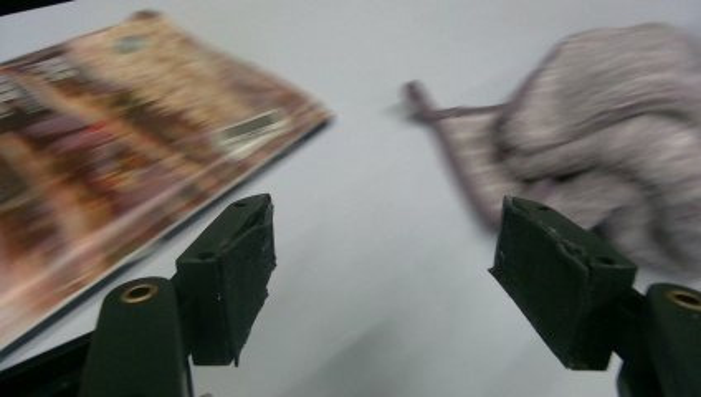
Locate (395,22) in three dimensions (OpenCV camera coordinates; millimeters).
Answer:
(37, -147, 297)

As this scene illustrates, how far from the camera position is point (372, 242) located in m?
0.163

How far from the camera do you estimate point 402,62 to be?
10.16 inches

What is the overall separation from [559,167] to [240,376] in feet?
0.557

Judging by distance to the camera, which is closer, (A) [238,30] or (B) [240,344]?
(B) [240,344]

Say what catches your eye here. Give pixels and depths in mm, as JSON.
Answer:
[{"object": "mitt", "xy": [614, 157], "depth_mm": 161}, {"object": "magazine", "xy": [106, 166], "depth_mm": 180}]

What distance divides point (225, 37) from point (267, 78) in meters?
0.082

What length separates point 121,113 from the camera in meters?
0.206

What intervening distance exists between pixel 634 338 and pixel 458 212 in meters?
0.112

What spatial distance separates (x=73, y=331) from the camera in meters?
0.137

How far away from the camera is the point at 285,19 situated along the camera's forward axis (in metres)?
0.297

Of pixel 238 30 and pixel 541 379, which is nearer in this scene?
pixel 541 379

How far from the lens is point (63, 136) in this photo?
194mm

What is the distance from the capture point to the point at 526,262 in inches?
3.37

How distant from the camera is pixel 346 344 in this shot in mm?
135

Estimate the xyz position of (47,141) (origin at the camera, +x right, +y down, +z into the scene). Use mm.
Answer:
(-163, -31, 191)

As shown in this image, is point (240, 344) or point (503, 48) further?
point (503, 48)

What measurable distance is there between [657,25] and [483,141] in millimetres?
165
